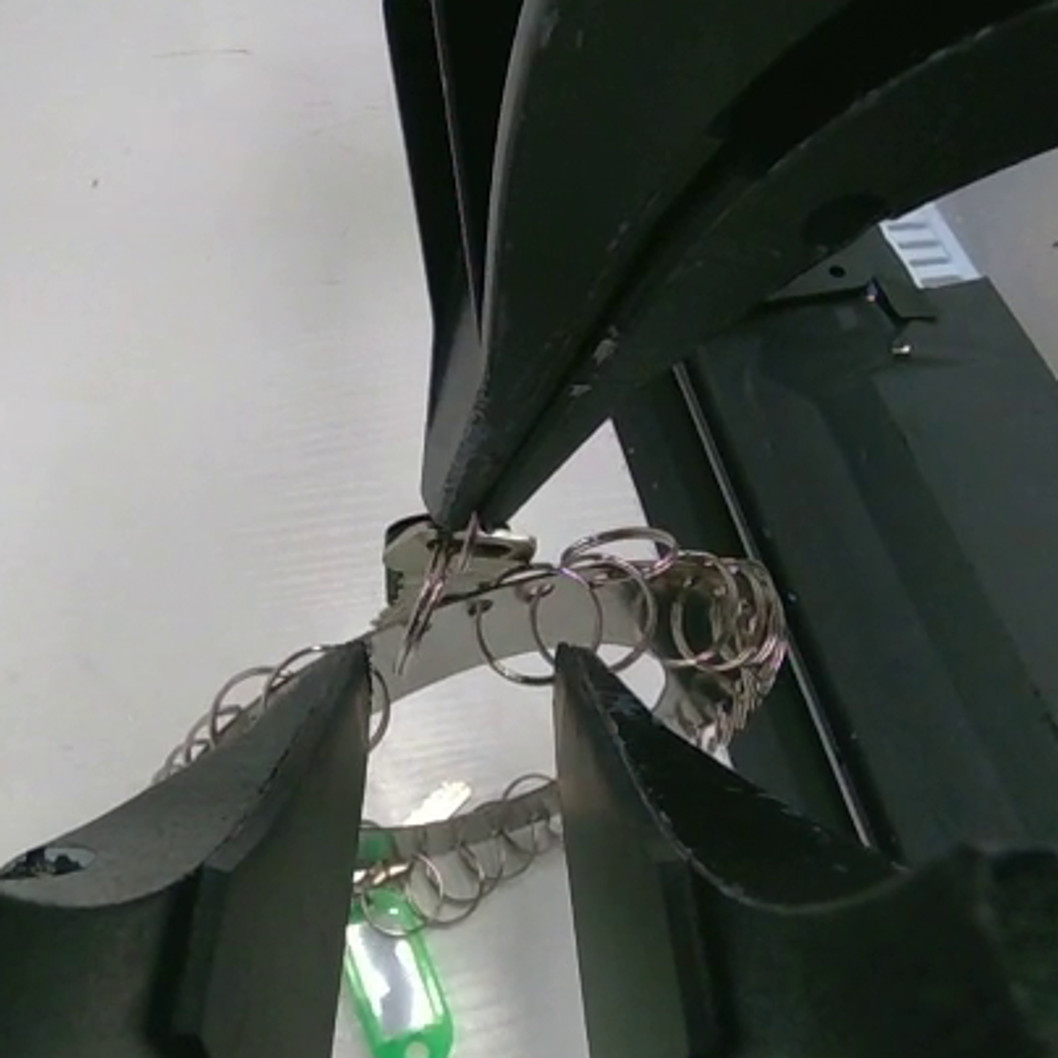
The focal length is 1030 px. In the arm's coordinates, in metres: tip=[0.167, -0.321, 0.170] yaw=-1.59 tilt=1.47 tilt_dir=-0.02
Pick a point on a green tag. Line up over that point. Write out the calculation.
Green tag: at (404, 1017)
Spot straight below the gripper: (457, 922)
Offset right in the picture ≈ -0.014 m
Offset up in the picture ≈ -0.024 m
Picture right, in the arm's axes = (cos(yaw), sin(yaw)) = (cos(-1.59), sin(-1.59)) = (-0.019, -1.000)
Picture up, in the arm's axes = (-sin(yaw), cos(yaw)) = (1.000, -0.019)
Move = offset right × picture right + offset up × picture up = -0.014 × (-0.019, -1.000) + (-0.024) × (1.000, -0.019) = (-0.024, 0.014) m
New position = tip + move = (0.167, -0.321) + (-0.024, 0.014) = (0.143, -0.307) m
Distance to move = √((-0.024)² + 0.014²) = 0.028 m
Lined up to begin with (within 0.02 m)? 0.028 ≥ 0.02, so no
